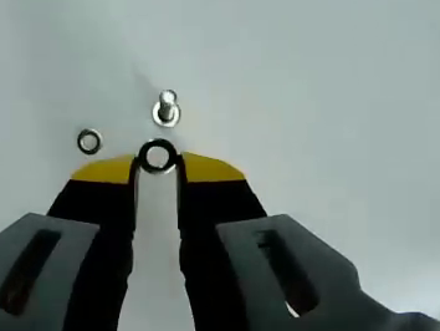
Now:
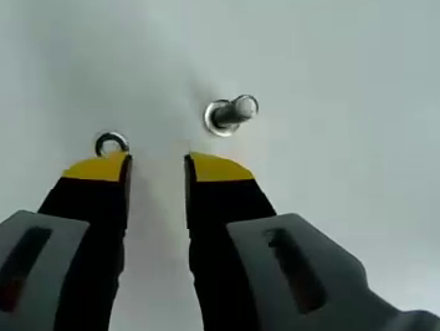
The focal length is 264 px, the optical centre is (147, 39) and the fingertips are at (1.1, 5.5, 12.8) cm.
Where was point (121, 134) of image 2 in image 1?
[98, 130]
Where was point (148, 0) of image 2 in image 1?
[123, 23]
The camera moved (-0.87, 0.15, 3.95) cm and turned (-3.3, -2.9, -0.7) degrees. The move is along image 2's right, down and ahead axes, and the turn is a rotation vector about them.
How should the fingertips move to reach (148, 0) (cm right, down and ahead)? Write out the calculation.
Same point in image 1: (123, 23)
Lens distortion: small
Without the rotation = (123, 23) rotated by (3.3, 2.9, 0.7) degrees = (137, 8)
Disparity in x = 137 - 148 = -11 px
Pixels from centre = 137 - 147 = -10 px
Depth = (focal length · move right - pixels from centre · move ahead) / disparity = (264 · (-0.87) - (-10) · 3.95) / (-11) = (-229.68 - (-39.5)) / (-11) = -190.18 / (-11) = 17.3 cm
Right of the camera = (x - centre x) · depth / focal length = (148 - 147) · 17.3 / 264 = 0.1 cm
Down from the camera = (y - centre y) · depth / focal length = (0 - 39) · 17.3 / 264 = -2.6 cm
From the fingertips = (right, down, depth) - fingertips = (0.1, -2.6, 17.3) - (1.1, 5.5, 12.8) = (-1.0, -8.1, 4.5) cm
Between the fingers? no
